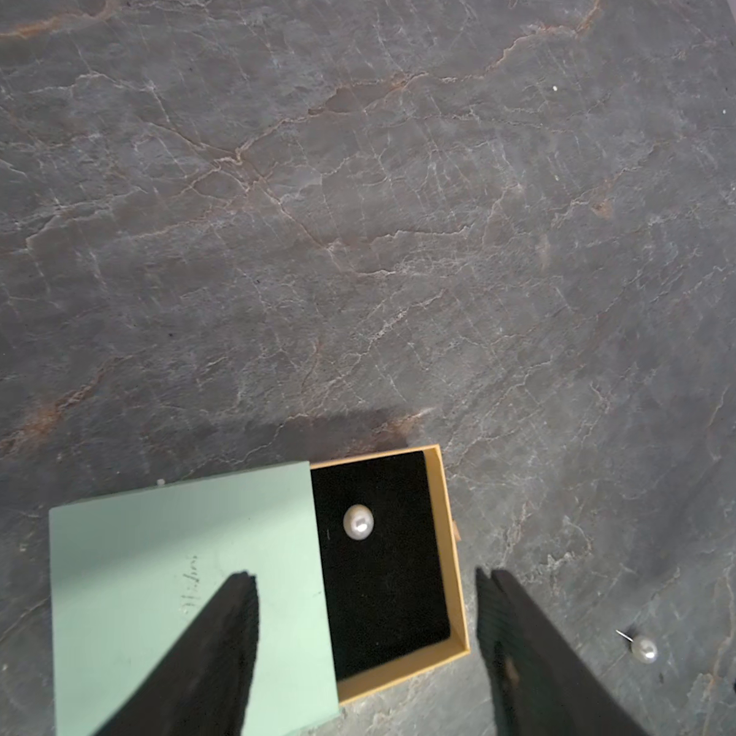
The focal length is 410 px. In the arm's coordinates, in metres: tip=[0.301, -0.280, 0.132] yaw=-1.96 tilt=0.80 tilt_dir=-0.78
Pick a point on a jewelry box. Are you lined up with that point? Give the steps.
Jewelry box: at (182, 574)
Spot straight below the gripper: (291, 547)
Offset right in the image ≈ -0.039 m
Offset up in the image ≈ -0.006 m
Image right, in the arm's axes = (cos(yaw), sin(yaw)) = (cos(-1.96), sin(-1.96)) = (-0.379, -0.925)
Image up, in the arm's axes = (-sin(yaw), cos(yaw)) = (0.925, -0.379)
Move = offset right × image right + offset up × image up = -0.039 × (-0.379, -0.925) + (-0.006) × (0.925, -0.379) = (0.009, 0.038) m
Goal = tip + move = (0.301, -0.280) + (0.009, 0.038) = (0.310, -0.242) m
Length of the move = √(0.009² + 0.038²) = 0.039 m
Lined up (within 0.02 m)? 0.039 ≥ 0.02, so no
